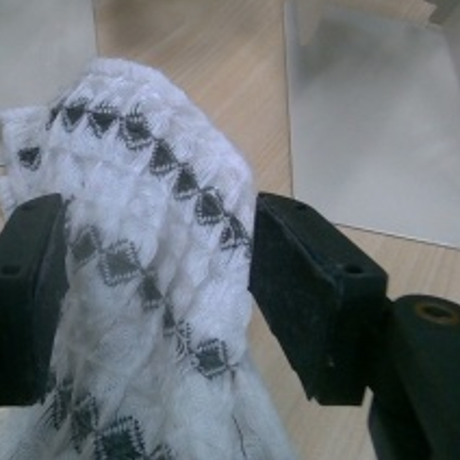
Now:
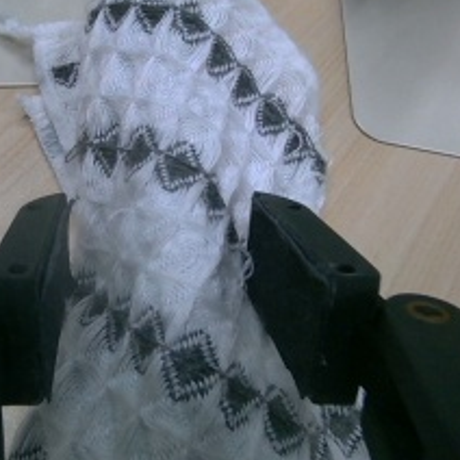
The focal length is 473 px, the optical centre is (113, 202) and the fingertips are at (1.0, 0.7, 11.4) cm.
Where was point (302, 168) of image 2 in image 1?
[236, 254]
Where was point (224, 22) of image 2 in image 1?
[166, 128]
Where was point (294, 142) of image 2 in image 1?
[228, 232]
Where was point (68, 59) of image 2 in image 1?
[34, 142]
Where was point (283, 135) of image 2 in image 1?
[218, 226]
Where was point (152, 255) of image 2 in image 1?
[92, 345]
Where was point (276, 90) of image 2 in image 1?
[215, 183]
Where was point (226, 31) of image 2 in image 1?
[169, 134]
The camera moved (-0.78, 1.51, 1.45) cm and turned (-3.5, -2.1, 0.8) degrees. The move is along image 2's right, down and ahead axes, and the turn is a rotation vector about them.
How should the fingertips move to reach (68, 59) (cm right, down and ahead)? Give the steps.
Same point in image 1: (34, 142)
Lens distortion: small
Corrected for the turn = (34, 142) rotated by (3.5, 2.1, -0.8) degrees = (50, 114)
Disparity in y = 114 - 59 = 55 px
Pixels from centre = 114 - 202 = -88 px
Depth = (focal length * move down - pixels from centre * move ahead) / disparity = (473 * 1.51 - (-88) * 1.45) / 55 = (714.23 - (-127.6)) / 55 = 841.83 / 55 = 15.3 cm
Right of the camera = (x - centre x) * depth / focal length = (68 - 113) * 15.3 / 473 = -1.5 cm
Down from the camera = (y - centre y) * depth / focal length = (59 - 202) * 15.3 / 473 = -4.6 cm
Offset = (right, down, depth) - fingertips = (-1.5, -4.6, 15.3) - (1.0, 0.7, 11.4) = (-2.5, -5.3, 3.9) cm
If I closed now, would that point be between the fingertips? no
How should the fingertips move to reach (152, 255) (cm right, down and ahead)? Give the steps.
Same point in image 1: (92, 345)
Lens distortion: small
Corrected for the turn = (92, 345) rotated by (3.5, 2.1, -0.8) degrees = (111, 314)
Disparity in y = 314 - 255 = 59 px
Pixels from centre = 314 - 202 = 112 px
Depth = (focal length * move down - pixels from centre * move ahead) / disparity = (473 * 1.51 - 112 * 1.45) / 59 = (714.23 - 162.4) / 59 = 551.83 / 59 = 9.4 cm
Right of the camera = (x - centre x) * depth / focal length = (152 - 113) * 9.4 / 473 = 0.8 cm
Down from the camera = (y - centre y) * depth / focal length = (255 - 202) * 9.4 / 473 = 1.1 cm
Offset = (right, down, depth) - fingertips = (0.8, 1.1, 9.4) - (1.0, 0.7, 11.4) = (-0.2, 0.4, -2.0) cm
If I closed now, would that point be between the fingertips? yes
